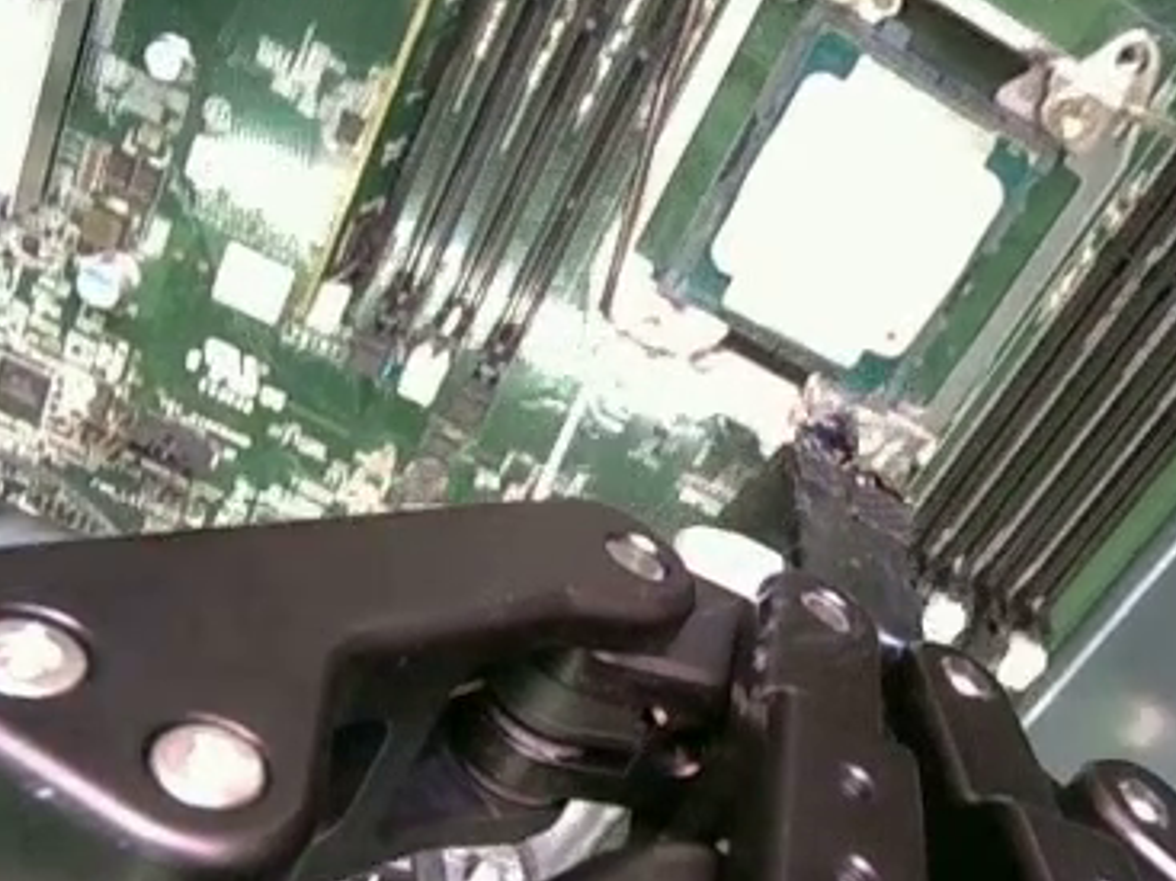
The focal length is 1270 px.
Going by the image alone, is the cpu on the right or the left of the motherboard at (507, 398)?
right
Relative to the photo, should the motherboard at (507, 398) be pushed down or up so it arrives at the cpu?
up
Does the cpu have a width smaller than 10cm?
yep
